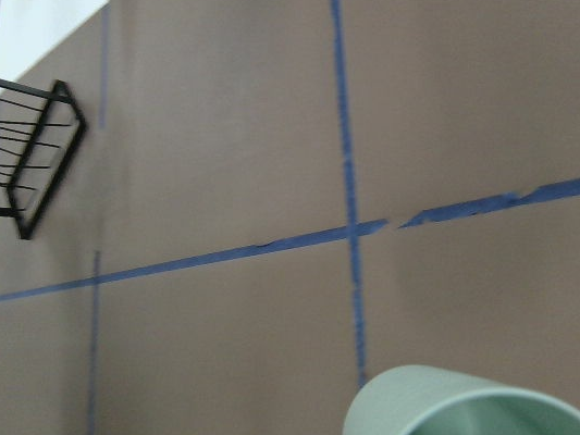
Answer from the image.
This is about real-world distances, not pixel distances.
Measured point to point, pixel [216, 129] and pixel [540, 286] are 13.8 inches apart.
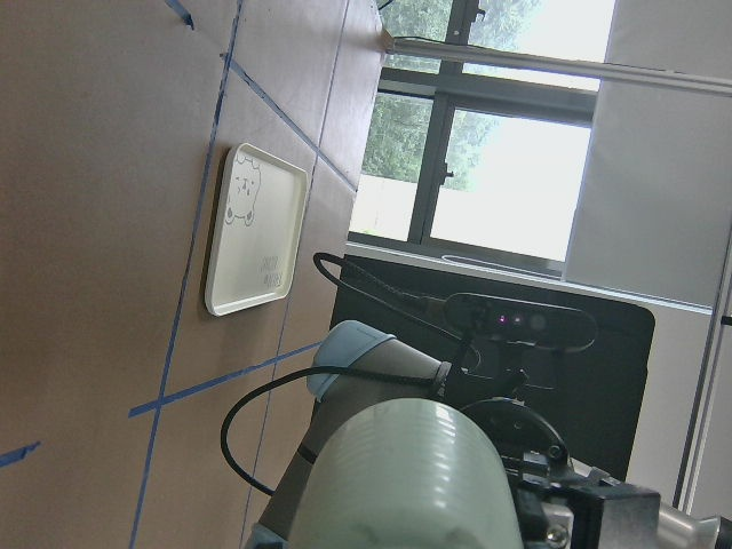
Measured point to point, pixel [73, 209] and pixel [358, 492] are 15.1 inches apart.
